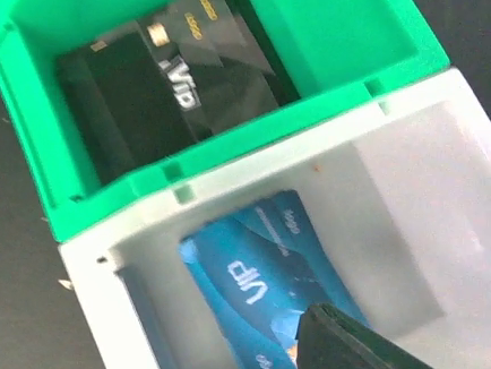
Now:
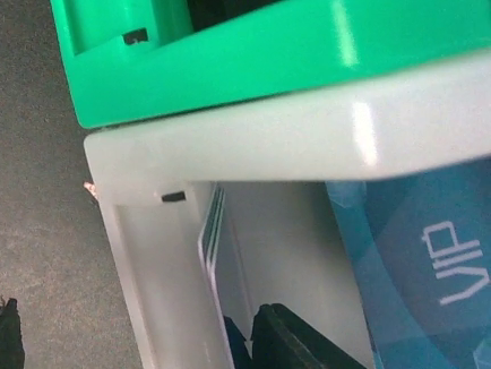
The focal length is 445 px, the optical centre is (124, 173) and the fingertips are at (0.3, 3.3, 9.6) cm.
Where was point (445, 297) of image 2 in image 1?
[248, 299]
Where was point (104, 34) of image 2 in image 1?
[62, 198]
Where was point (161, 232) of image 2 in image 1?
[101, 277]
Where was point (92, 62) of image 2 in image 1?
[59, 211]
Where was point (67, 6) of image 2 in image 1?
[44, 187]
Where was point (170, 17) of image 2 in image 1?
[90, 188]
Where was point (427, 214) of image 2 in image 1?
[227, 259]
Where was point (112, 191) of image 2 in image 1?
[77, 264]
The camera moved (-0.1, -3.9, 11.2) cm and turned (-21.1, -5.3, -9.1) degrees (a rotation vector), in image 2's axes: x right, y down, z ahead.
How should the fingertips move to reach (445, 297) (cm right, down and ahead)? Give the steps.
Same point in image 1: (248, 299)
Lens distortion: small
Without the rotation = (248, 299) rotated by (21.1, 5.3, 9.1) degrees = (279, 154)
Parallax in x = 279 − 445 = -166 px
Pixels from centre = 279 − 124 = 155 px
Depth = (focal length × move right − pixels from centre × move ahead) ÷ parallax = (445 × (-0.1) − 155 × 11.2) ÷ (-166) = (-44.5 − 1736) ÷ (-166) = -1780.5 ÷ (-166) = 10.7 cm
Right of the camera ≈ 7.9 cm
Down from the camera ≈ 3.0 cm
From the fingertips = (right, down, depth) − fingertips = (7.9, 3.0, 10.7) − (0.3, 3.3, 9.6) = (7.6, -0.3, 1.1) cm
Between the fingers? no
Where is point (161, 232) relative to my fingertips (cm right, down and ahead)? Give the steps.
Same point in image 1: (101, 277)
Lens distortion: small
Without the rotation = (101, 277) rotated by (21.1, 5.3, 9.1) degrees = (140, 110)
Parallax in y = 110 − 232 = -122 px
Pixels from centre = 110 − 173 = -63 px
Depth = (focal length × move down − pixels from centre × move ahead) ÷ parallax = (445 × (-3.9) − (-63) × 11.2) ÷ (-122) = (-1735.5 − (-705.6)) ÷ (-122) = -1029.9 ÷ (-122) = 8.4 cm
Right of the camera = (x − centre x) × depth ÷ focal length = (161 − 124) × 8.4 ÷ 445 = 0.7 cm
Down from the camera = (y − centre y) × depth ÷ focal length = (232 − 173) × 8.4 ÷ 445 = 1.1 cm
From the fingertips = (right, down, depth) − fingertips = (0.7, 1.1, 8.4) − (0.3, 3.3, 9.6) = (0.4, -2.2, -1.2) cm
Between the fingers? no
